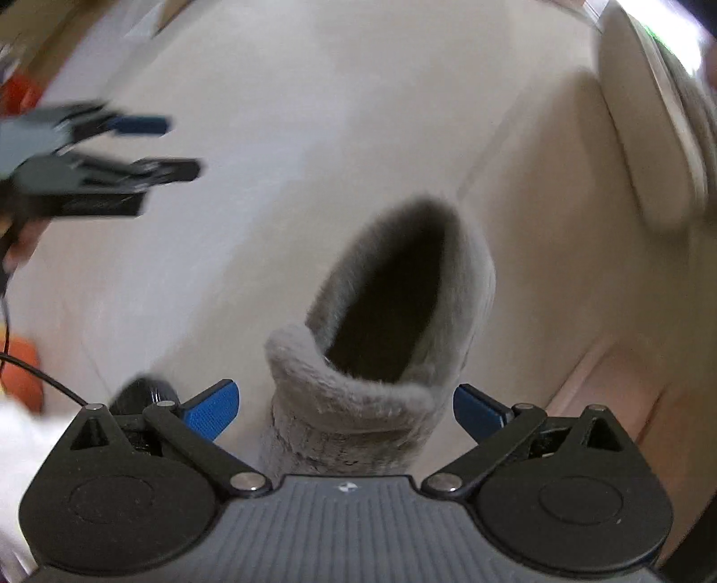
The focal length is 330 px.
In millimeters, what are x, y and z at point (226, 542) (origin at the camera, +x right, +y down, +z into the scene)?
(-21, 36, 39)

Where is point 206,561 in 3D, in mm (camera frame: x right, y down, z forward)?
(-22, 36, 34)

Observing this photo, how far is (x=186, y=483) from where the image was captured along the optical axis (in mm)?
51

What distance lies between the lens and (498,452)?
66mm

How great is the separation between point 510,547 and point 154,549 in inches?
2.13

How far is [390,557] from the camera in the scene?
39 mm

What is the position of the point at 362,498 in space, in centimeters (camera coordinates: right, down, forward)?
(0.0, 3.4, 5.3)

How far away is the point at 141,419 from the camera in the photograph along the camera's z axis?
0.076 metres

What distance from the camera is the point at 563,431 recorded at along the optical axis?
0.076 metres

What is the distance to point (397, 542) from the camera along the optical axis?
1.64 inches

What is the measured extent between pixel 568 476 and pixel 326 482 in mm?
49

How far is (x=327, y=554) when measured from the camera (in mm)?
39

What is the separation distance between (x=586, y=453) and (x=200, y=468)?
3.33 inches

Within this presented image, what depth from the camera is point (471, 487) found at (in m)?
0.055

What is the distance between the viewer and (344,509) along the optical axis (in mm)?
50

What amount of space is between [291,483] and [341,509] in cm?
1.2
